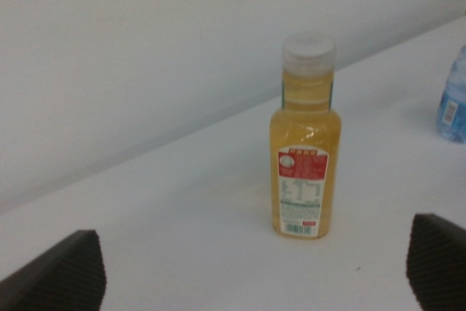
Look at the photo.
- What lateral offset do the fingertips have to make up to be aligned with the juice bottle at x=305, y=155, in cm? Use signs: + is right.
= +5.2
